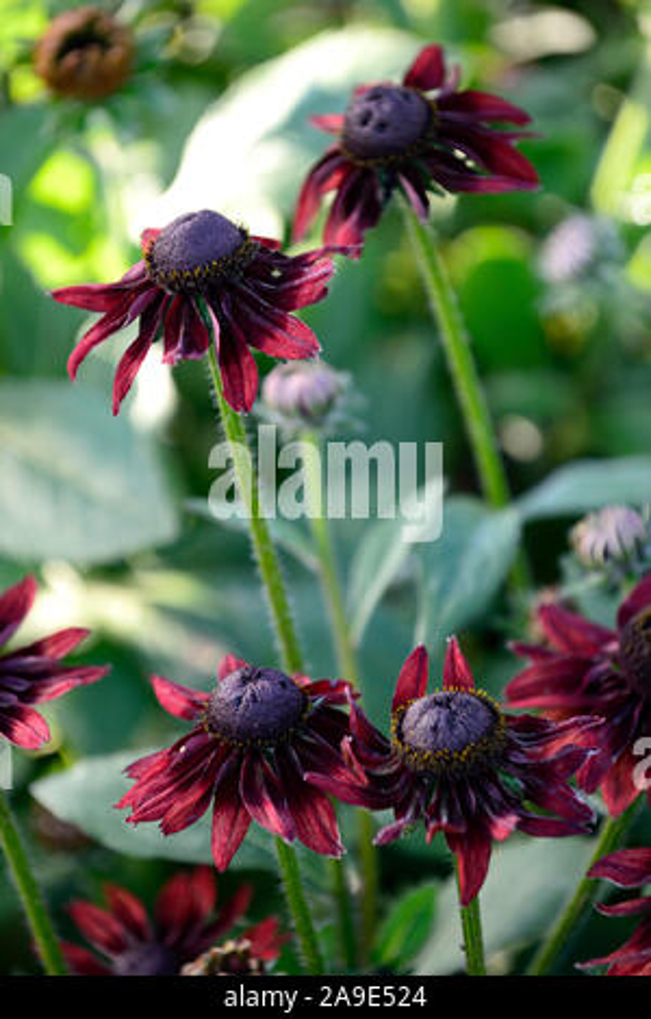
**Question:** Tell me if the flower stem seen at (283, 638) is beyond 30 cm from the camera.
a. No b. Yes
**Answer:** b

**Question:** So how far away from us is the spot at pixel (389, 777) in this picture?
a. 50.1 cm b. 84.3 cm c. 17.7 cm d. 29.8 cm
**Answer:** a

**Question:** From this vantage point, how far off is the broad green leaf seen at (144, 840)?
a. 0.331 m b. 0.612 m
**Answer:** b

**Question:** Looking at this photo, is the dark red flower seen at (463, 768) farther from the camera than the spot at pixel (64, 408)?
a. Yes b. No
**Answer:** b

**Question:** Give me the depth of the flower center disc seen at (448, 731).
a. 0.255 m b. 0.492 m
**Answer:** b

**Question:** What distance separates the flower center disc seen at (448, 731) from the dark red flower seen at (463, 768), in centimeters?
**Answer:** 1.0 cm

